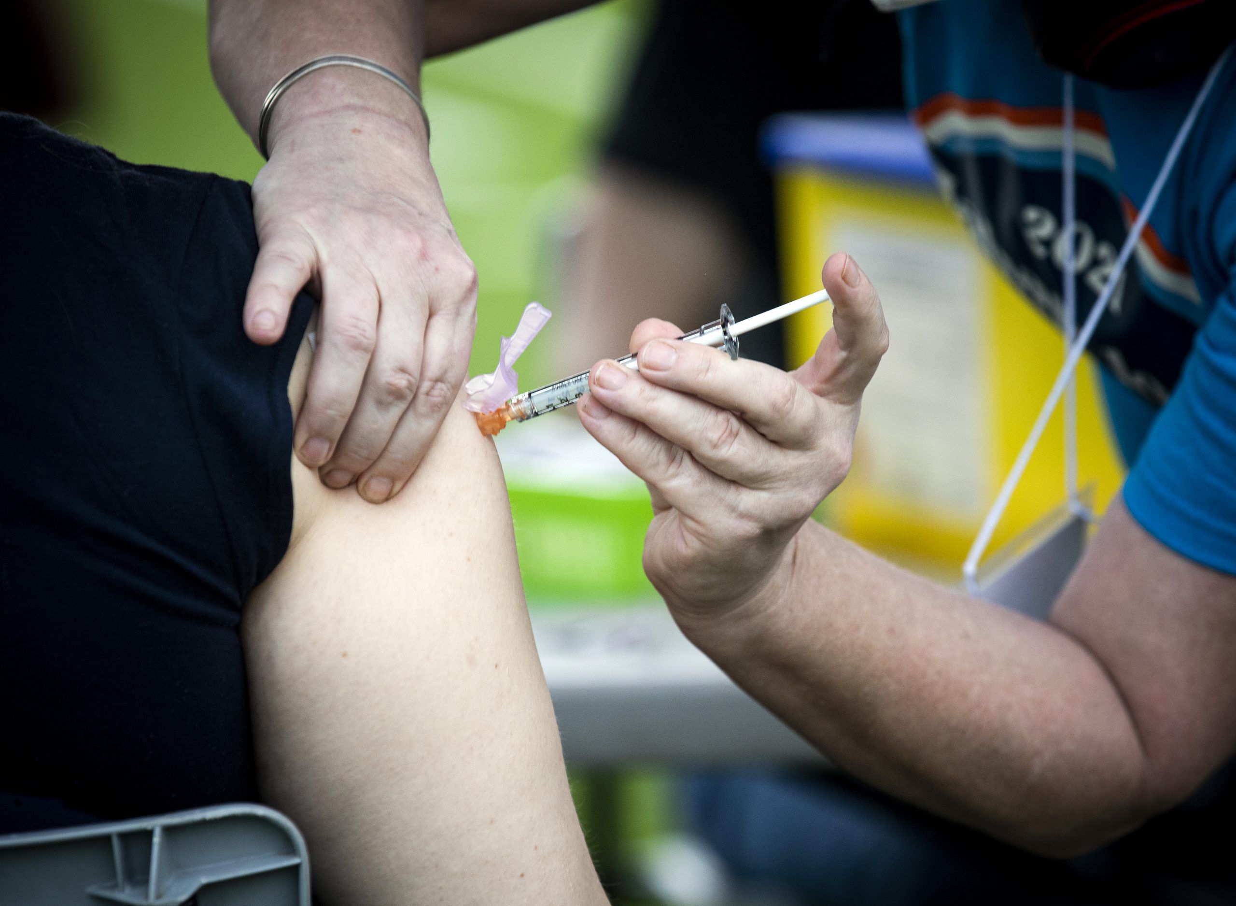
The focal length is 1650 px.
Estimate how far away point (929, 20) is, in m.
0.826
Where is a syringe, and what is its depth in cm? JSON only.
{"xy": [580, 381], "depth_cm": 58.2}
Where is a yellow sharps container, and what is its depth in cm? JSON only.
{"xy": [934, 347], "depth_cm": 105.8}
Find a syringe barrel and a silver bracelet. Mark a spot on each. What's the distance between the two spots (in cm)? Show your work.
Syringe barrel: at (581, 381), depth ≈ 58.2 cm
Silver bracelet: at (321, 65), depth ≈ 61.8 cm
Gap in the image plane ≈ 15.5 cm
Depth gap = 61.8 - 58.2 = 3.6 cm
Distance = √(gap in the image plane² + depth gap²) = √(15.5² + 3.6²) = 15.9 cm
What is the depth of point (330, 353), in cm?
50.6
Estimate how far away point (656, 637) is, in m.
0.979
